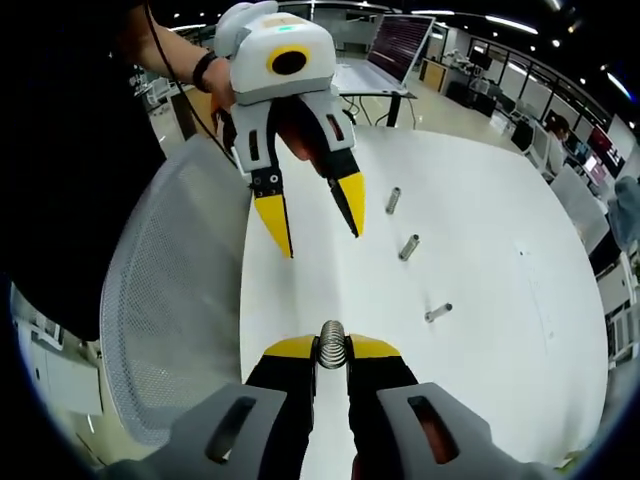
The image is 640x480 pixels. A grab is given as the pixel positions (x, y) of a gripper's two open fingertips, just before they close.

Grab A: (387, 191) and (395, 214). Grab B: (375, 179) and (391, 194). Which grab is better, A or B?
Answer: A

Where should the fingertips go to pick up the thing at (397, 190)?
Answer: [[381, 199], [403, 205]]

